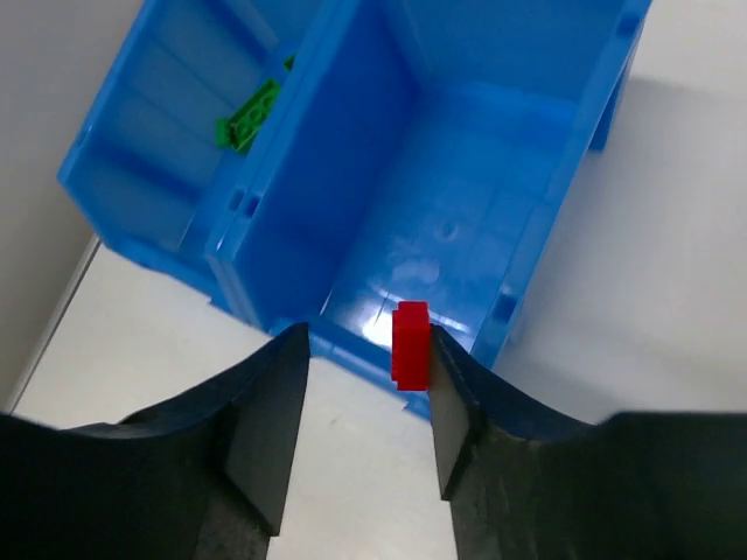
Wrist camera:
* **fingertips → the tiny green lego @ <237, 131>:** 295mm
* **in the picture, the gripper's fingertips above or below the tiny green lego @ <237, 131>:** below
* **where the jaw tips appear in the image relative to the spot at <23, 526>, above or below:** above
